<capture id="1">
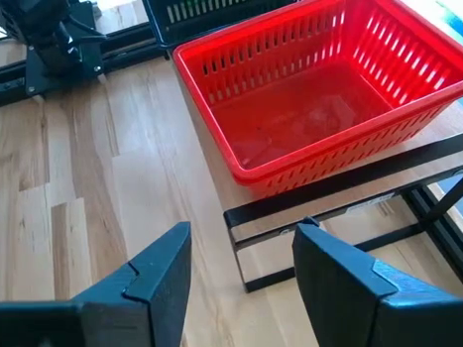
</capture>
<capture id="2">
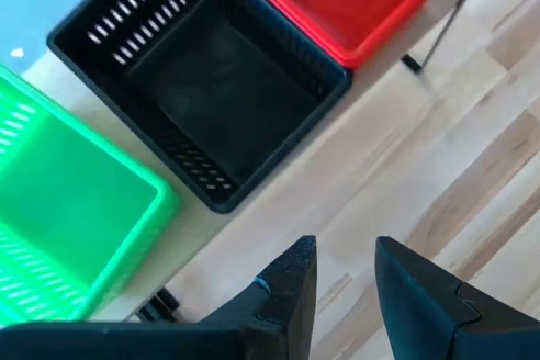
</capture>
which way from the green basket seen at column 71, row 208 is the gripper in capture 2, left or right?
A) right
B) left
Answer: A
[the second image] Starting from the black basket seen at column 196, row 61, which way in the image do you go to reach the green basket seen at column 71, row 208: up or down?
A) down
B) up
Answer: A
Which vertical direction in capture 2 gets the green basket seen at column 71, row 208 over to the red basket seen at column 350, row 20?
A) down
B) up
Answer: B
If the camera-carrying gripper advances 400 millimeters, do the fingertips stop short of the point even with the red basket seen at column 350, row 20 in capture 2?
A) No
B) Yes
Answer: A
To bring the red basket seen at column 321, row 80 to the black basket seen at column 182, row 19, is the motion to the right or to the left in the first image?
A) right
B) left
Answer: B
